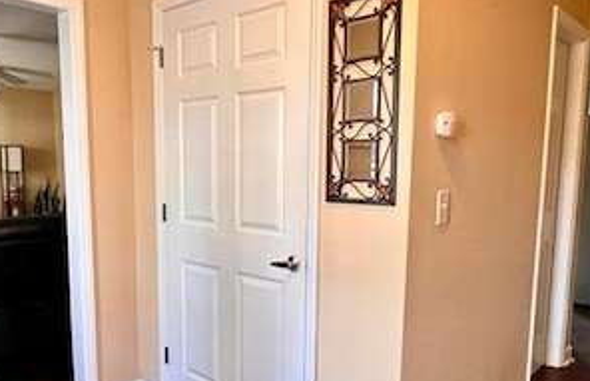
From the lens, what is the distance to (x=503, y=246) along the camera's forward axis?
2.38 metres

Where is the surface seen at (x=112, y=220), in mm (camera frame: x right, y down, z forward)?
(-955, 162, 2592)

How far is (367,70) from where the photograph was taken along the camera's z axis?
69.8 inches

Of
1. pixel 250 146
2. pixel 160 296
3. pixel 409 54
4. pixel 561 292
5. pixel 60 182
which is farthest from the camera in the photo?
pixel 60 182

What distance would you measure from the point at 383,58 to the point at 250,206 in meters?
0.81

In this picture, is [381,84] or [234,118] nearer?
[381,84]

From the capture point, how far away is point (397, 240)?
1.69 meters

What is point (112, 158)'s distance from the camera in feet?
8.48

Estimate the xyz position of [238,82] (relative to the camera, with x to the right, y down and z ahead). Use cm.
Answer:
(-25, -44, 216)

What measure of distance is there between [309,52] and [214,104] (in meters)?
0.54

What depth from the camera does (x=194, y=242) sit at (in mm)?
2401

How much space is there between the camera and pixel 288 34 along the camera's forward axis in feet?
6.56

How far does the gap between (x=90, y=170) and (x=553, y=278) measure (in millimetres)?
2825

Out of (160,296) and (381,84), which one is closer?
(381,84)

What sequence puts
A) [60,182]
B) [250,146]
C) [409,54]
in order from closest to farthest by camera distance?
[409,54] → [250,146] → [60,182]

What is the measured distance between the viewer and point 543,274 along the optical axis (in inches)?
125

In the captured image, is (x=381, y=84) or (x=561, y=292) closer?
(x=381, y=84)

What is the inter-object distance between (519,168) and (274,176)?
1169mm

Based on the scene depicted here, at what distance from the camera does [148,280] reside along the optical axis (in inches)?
105

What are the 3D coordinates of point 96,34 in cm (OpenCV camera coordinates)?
(-98, -75, 252)

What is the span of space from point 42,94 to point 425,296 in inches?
278

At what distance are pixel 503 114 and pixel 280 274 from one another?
1153 millimetres

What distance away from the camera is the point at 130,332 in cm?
268
